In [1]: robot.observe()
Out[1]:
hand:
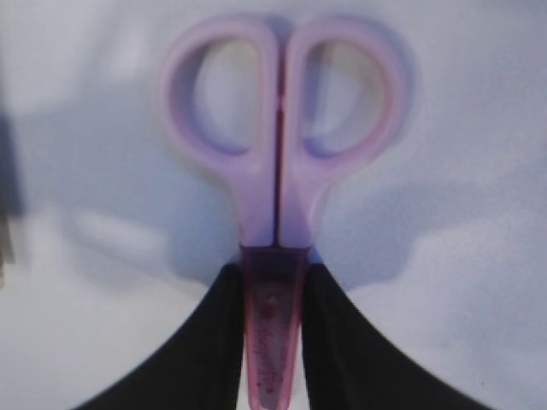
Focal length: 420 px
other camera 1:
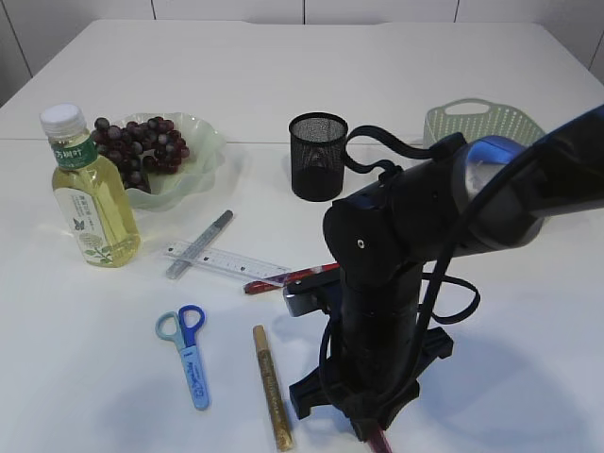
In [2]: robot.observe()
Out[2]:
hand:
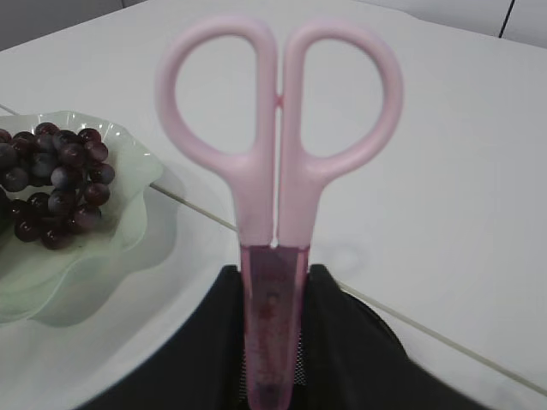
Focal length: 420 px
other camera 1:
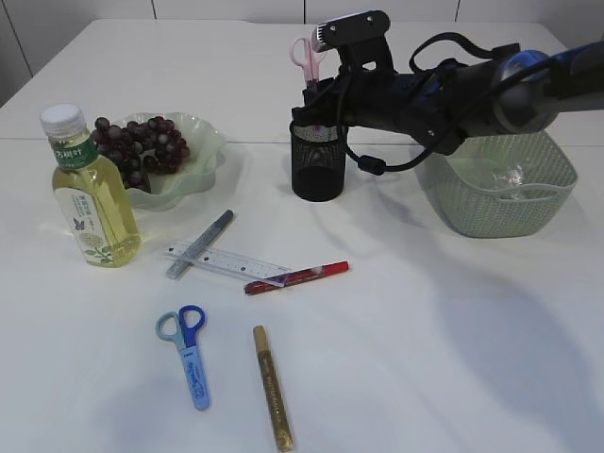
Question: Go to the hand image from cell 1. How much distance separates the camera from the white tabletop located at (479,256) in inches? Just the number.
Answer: 4.5

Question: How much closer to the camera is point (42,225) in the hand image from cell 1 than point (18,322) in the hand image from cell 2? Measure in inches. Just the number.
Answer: 6.9

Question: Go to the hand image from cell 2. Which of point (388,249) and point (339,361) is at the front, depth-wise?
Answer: point (339,361)

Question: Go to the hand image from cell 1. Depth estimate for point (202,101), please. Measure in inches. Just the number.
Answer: 3.7

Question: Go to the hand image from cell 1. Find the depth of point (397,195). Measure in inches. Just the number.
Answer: 4.1

